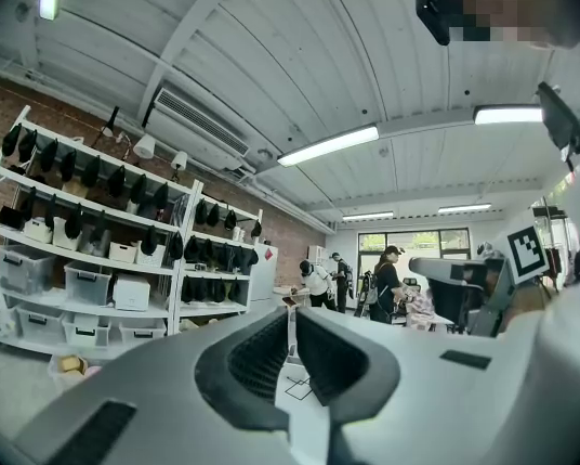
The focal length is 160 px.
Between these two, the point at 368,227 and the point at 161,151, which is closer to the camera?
the point at 161,151

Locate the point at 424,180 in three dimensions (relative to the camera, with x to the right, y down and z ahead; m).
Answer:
(2.751, -1.040, 2.677)

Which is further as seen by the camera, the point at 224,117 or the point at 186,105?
the point at 224,117

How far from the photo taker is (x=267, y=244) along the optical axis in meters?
2.94

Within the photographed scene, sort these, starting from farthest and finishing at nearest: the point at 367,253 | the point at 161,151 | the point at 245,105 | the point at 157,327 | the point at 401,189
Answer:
the point at 367,253 → the point at 401,189 → the point at 161,151 → the point at 245,105 → the point at 157,327

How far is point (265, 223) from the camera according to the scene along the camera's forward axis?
3.82 metres

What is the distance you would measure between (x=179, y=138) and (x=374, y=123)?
8.319ft

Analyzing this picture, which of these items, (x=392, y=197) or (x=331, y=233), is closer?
(x=392, y=197)

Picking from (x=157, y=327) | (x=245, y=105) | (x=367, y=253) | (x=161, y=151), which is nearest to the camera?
(x=157, y=327)

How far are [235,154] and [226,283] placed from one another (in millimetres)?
1920

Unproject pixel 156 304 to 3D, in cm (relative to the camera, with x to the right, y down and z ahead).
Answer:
(-157.1, 85.7, 153.8)

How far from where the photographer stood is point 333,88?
139.9 centimetres

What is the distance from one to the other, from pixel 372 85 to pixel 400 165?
1.65m

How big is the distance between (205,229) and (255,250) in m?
0.91

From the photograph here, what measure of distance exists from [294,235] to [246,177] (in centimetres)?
238.0

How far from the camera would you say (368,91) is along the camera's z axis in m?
1.34

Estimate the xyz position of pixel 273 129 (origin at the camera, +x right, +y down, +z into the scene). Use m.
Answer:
(-0.249, -1.504, 2.134)

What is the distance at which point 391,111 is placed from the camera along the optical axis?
150.9 cm

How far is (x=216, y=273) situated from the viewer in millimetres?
1996

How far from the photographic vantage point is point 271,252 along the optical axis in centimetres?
288.1

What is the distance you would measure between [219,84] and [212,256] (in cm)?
206.7

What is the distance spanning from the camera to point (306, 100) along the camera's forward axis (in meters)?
1.60

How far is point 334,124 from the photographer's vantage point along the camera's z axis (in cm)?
190.1
